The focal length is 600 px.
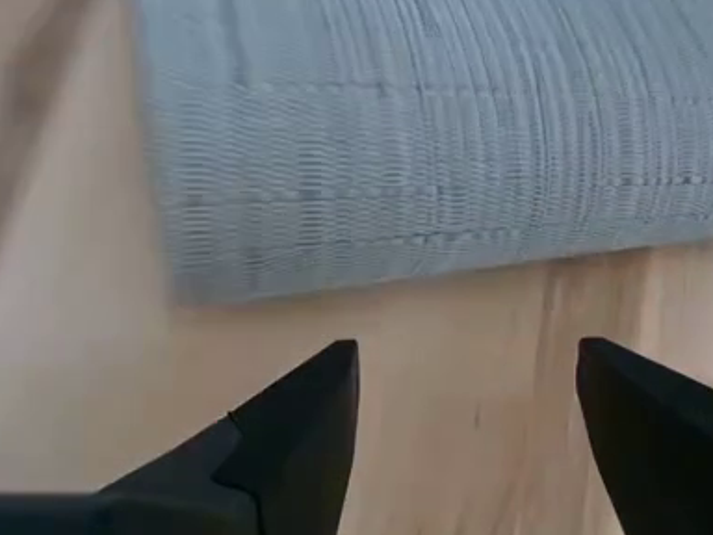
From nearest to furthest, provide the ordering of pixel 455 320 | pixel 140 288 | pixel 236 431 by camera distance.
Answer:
pixel 236 431, pixel 140 288, pixel 455 320

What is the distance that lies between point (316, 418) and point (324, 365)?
0.057 feet

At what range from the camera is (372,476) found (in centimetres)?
14.9

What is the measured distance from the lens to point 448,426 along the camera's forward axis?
15.7 centimetres

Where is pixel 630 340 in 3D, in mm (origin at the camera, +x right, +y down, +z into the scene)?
(84, 23, 178)

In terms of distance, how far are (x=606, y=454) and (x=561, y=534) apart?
0.087 metres

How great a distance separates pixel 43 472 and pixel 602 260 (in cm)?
15.5

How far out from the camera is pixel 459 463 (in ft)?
0.513

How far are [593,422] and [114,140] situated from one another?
4.71 inches

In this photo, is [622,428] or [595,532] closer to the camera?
[622,428]

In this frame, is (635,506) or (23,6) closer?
(635,506)

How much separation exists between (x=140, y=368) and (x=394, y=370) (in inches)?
2.36

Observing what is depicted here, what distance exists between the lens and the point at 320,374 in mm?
87

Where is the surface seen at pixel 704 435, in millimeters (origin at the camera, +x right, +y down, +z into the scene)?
(39, 19, 64)

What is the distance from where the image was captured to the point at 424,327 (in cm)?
15.9

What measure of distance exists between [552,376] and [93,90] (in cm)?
14.0

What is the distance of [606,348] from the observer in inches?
3.69

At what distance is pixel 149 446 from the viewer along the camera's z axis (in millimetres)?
136

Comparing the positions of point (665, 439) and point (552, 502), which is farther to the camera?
point (552, 502)

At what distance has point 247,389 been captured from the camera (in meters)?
0.144

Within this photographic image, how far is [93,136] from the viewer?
14.3cm

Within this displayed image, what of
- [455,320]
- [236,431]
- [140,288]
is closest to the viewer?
[236,431]

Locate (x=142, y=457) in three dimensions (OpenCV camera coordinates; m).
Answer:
(-0.046, 0.041, 0.135)
